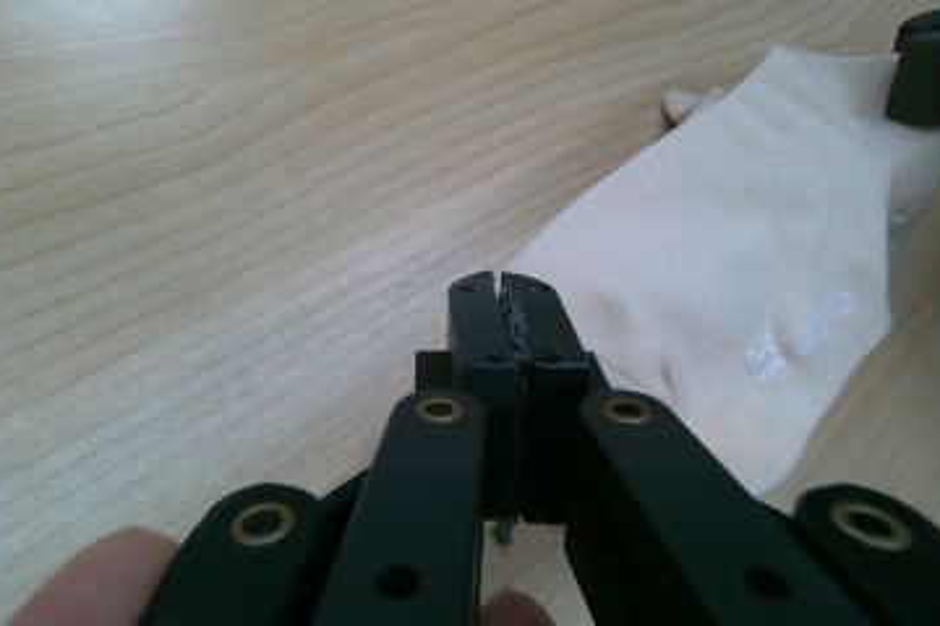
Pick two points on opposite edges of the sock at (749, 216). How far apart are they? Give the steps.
Actual size ≈ 7.2 cm
Edges: (667, 136), (876, 340)
Size in pixels = √((876 − 667)² + (340 − 136)²) = 292 px
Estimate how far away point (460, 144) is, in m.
0.165
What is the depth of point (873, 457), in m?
0.163
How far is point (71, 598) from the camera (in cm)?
5.2
